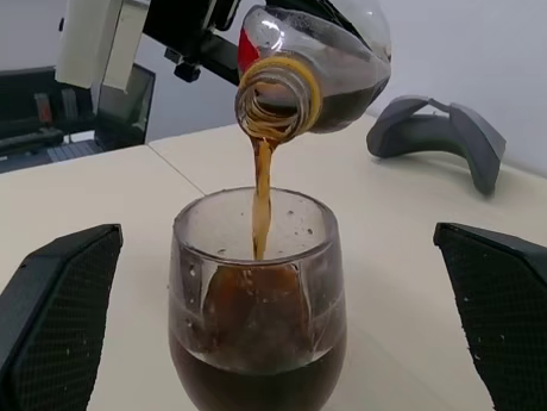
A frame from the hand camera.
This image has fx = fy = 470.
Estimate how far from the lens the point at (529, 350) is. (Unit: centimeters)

Somewhere near 7.7 centimeters.

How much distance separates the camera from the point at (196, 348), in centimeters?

Estimated at 16.8 centimeters.

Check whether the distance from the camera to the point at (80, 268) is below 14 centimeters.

yes

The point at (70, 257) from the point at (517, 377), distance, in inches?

They're about 2.9 inches apart.

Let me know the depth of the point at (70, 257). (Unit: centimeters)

It's about 7.4 centimeters away.

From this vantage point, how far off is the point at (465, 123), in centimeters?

About 63.3 centimeters.

